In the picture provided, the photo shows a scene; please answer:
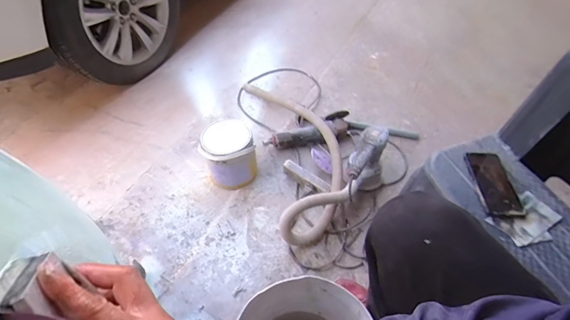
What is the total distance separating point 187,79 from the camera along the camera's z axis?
64.22 inches

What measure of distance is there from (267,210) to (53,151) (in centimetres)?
98.5

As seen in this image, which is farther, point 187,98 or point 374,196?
point 187,98

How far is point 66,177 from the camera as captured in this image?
4.147ft

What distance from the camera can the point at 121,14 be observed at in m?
1.592

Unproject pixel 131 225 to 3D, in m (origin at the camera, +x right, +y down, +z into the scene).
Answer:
(-0.463, 0.197, 1.054)

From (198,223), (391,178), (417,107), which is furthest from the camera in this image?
(417,107)

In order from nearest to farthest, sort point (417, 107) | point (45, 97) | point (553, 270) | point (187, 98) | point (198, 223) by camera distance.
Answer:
point (553, 270) < point (198, 223) < point (417, 107) < point (187, 98) < point (45, 97)

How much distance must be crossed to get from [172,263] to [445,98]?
1.149m

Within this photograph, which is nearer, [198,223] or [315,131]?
[198,223]

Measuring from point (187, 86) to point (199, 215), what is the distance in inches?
29.25

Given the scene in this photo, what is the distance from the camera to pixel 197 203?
1.105m

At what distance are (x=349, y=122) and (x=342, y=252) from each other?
507mm

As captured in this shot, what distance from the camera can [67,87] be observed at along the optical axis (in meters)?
1.822

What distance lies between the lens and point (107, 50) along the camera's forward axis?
1582 mm

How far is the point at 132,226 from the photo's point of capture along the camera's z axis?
1.051m

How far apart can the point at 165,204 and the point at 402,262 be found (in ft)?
2.805

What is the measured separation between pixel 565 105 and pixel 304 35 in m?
1.412

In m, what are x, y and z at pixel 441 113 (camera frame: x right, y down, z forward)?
(0.605, -0.181, 1.351)

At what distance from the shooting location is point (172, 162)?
1223mm

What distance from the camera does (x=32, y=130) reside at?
1.608 meters

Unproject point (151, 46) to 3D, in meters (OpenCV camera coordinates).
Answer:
(-0.671, -0.573, 1.763)

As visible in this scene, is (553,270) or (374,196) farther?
(374,196)
